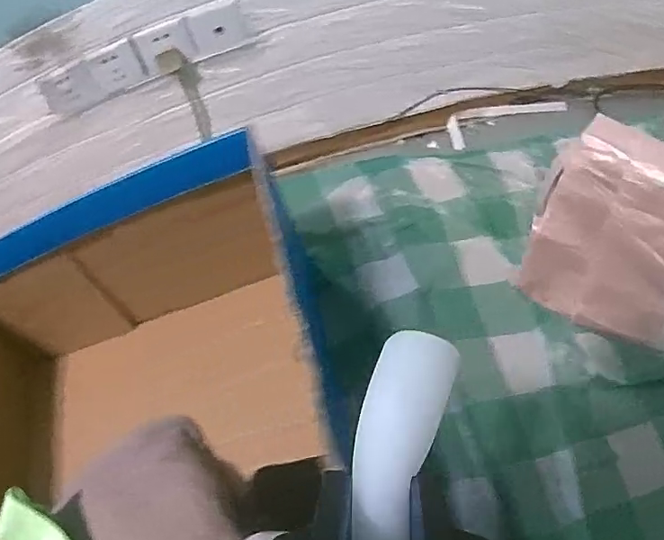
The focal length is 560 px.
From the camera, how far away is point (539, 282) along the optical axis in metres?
0.124

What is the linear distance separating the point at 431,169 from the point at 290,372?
15.6 centimetres

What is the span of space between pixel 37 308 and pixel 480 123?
0.811 m

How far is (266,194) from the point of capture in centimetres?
22.5

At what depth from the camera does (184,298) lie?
1.123 feet

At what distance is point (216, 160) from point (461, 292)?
5.75 inches

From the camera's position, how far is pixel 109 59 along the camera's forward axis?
75.5 centimetres

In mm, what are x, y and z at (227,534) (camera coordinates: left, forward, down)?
(47, 214, 111)

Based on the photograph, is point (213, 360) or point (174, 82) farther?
point (174, 82)

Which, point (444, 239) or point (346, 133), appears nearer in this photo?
point (444, 239)

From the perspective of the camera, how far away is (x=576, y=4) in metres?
0.784

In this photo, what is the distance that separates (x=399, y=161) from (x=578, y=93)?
0.742 metres

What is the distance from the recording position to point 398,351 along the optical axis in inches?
5.02

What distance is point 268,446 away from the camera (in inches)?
10.96

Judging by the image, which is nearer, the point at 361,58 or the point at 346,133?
the point at 361,58

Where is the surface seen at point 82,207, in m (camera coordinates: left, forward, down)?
(0.132, 0.272, -0.036)

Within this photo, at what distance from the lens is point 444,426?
0.245 meters

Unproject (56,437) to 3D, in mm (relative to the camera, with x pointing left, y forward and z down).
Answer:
(182, 316, 103)

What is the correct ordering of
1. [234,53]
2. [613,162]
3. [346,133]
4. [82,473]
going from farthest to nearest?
1. [346,133]
2. [234,53]
3. [82,473]
4. [613,162]

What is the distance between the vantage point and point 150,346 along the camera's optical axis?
13.33 inches

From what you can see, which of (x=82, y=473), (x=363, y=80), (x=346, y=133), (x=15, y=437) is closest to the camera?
(x=82, y=473)

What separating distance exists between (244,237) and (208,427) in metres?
0.110

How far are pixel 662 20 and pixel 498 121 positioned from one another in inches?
15.02
